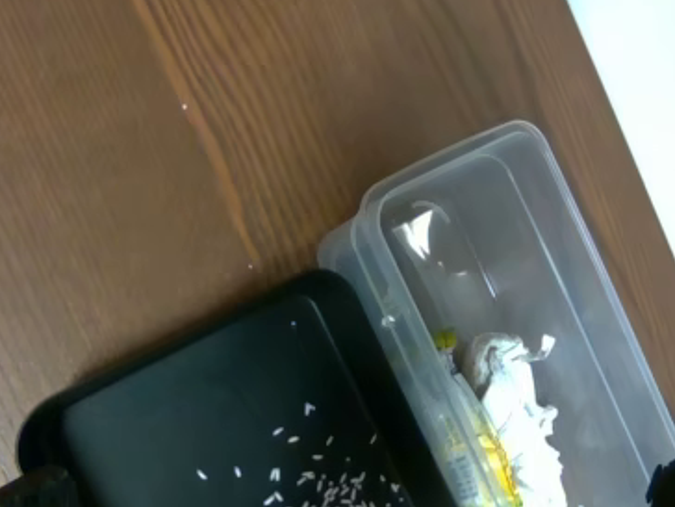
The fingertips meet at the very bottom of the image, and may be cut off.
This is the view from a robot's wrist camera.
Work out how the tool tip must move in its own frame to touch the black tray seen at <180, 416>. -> 10.0 cm left / 14.4 cm down / 19.8 cm forward.
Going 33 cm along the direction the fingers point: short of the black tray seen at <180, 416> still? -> No.
